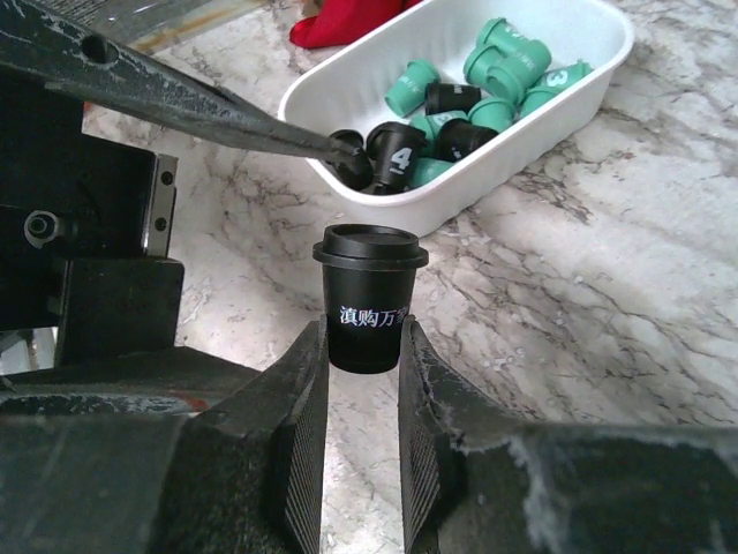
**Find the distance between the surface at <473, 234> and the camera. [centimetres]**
Roughly 32.8 cm

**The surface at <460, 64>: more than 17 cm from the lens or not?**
Yes

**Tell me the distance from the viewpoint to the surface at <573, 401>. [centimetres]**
Roughly 25.9 cm

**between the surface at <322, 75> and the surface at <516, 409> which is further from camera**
The surface at <322, 75>

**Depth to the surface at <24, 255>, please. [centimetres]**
Roughly 15.4 cm

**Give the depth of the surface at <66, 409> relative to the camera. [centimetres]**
Roughly 13.6 cm

